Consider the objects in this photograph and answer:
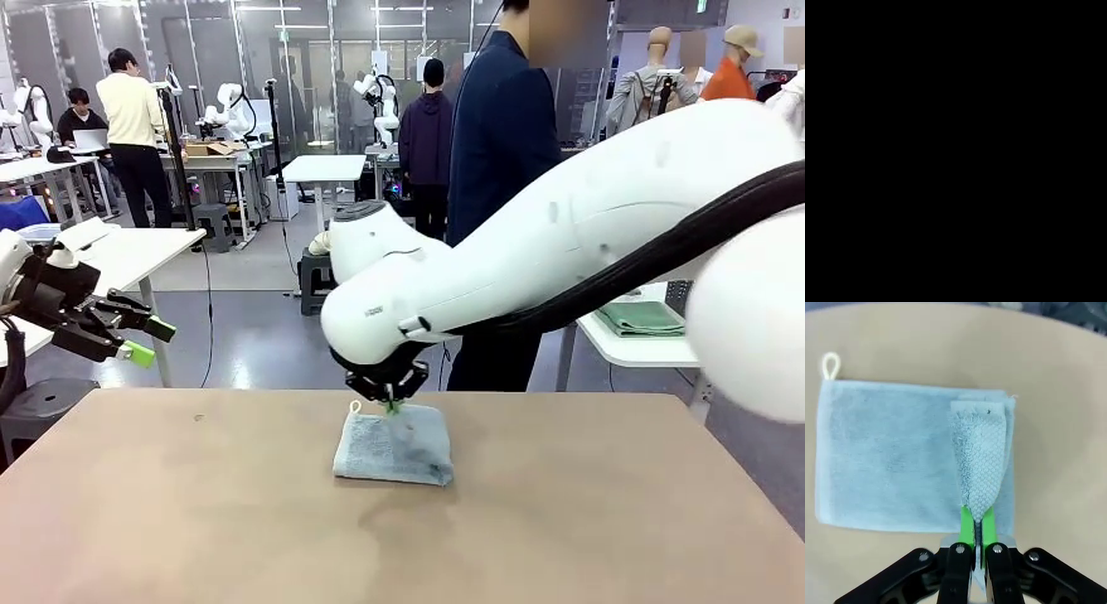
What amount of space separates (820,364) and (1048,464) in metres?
0.299

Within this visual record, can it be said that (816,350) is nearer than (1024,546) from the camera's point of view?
Yes

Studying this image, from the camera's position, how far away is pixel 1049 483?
0.878 feet

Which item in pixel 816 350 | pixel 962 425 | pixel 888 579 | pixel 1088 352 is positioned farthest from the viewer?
pixel 1088 352

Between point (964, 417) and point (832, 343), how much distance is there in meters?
0.209

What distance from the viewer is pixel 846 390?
23.3 cm

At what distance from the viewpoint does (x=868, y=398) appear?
0.236 metres

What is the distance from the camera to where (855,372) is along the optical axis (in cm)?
23.1

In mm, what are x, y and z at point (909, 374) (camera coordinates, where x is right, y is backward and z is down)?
(-51, -236, -84)

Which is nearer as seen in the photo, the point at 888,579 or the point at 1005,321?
the point at 888,579

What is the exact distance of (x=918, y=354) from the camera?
0.234 meters

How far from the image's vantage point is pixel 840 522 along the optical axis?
0.845 ft

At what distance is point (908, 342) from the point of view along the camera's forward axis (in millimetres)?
230

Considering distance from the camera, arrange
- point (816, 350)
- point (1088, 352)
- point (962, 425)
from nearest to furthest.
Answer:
point (962, 425)
point (816, 350)
point (1088, 352)

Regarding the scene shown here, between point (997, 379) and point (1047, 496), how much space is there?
0.505 feet

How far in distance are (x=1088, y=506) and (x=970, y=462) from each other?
0.791 feet

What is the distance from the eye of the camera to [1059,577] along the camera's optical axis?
0.077 m

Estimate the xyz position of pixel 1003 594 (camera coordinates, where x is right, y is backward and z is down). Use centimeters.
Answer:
(1.7, -7.3, 5.2)

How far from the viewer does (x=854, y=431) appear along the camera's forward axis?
9.48 inches

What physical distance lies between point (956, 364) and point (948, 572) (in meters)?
0.210

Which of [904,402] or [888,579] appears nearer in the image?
[888,579]

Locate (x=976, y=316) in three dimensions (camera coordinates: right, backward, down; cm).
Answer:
(2.1, -23.0, -15.5)

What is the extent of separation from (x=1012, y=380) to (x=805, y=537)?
0.338 meters
